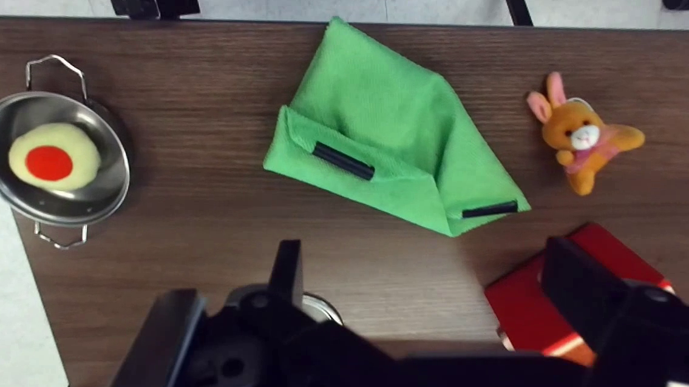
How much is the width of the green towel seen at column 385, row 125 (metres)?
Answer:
Roughly 0.105m
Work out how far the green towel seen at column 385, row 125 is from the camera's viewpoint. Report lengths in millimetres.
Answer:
Roughly 328mm
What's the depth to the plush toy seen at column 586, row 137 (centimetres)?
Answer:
Roughly 30.1cm
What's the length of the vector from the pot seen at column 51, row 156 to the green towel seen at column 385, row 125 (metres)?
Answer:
Roughly 0.243m
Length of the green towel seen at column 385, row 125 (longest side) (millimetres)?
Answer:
Roughly 188mm
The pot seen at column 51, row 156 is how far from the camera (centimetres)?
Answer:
Roughly 32.2cm
